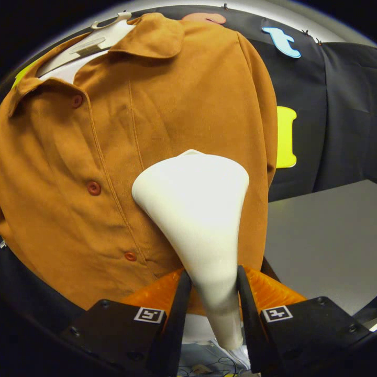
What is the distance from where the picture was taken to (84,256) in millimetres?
169

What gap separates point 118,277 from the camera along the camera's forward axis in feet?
0.605

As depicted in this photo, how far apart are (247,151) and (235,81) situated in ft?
0.285

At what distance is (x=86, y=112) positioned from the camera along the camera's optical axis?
0.119 m

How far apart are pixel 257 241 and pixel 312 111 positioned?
83.4 centimetres

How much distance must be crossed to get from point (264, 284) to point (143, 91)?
0.204 m

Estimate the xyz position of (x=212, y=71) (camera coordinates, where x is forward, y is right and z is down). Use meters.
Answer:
(0.129, 0.017, -0.133)

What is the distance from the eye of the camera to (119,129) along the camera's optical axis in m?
0.136

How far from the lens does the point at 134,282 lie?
0.618 ft

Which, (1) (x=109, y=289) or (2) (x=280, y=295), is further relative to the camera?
(1) (x=109, y=289)

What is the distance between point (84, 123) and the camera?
0.403 feet

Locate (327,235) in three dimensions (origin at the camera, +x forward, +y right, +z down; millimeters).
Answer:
(212, 233, 91)

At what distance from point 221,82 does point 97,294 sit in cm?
34.8

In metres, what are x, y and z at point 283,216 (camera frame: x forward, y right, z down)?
(0.283, 0.178, 0.061)

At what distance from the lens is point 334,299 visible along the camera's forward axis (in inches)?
4.12

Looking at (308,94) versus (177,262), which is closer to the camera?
(177,262)

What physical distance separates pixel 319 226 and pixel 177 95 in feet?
1.045

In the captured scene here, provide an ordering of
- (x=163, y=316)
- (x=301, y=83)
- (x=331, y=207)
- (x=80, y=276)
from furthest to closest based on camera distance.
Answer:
(x=301, y=83) → (x=331, y=207) → (x=80, y=276) → (x=163, y=316)

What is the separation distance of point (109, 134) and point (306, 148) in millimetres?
866

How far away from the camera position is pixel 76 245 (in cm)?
16.4

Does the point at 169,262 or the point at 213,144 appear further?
the point at 169,262

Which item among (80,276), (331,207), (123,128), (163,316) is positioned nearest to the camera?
(163,316)

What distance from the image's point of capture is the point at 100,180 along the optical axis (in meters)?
0.145
